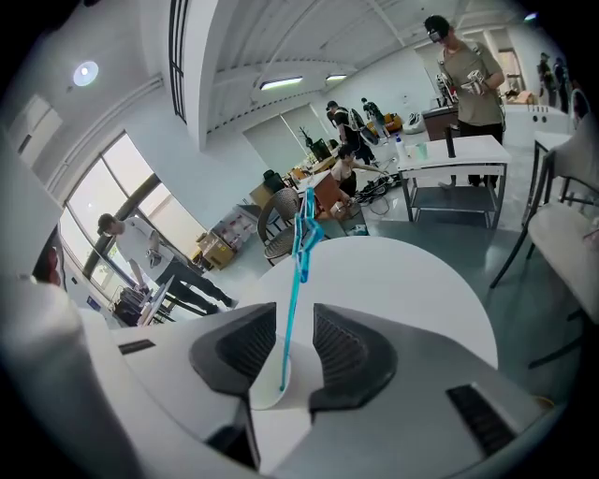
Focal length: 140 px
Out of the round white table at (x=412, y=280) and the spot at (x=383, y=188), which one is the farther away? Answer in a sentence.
Of the round white table at (x=412, y=280) and the spot at (x=383, y=188), the camera is farther from the spot at (x=383, y=188).
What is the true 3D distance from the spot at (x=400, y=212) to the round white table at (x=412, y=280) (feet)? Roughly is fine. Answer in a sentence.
Taking depth into account, the spot at (x=400, y=212) and the round white table at (x=412, y=280) are 6 ft apart.
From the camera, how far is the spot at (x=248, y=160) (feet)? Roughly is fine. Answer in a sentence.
Seen from the camera, the spot at (x=248, y=160) lies at a depth of 12 ft.
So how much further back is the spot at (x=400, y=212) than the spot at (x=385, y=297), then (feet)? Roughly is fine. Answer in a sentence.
Taking the spot at (x=385, y=297) as the reference, the spot at (x=400, y=212) is farther away by 4 ft.
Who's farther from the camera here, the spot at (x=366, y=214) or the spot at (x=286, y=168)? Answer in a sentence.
Between the spot at (x=366, y=214) and the spot at (x=286, y=168), the one lying at greater depth is the spot at (x=286, y=168).
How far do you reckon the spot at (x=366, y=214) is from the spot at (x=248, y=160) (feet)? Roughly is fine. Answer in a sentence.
The straight-line distance between the spot at (x=366, y=214) and the spot at (x=248, y=160) is 11 ft.
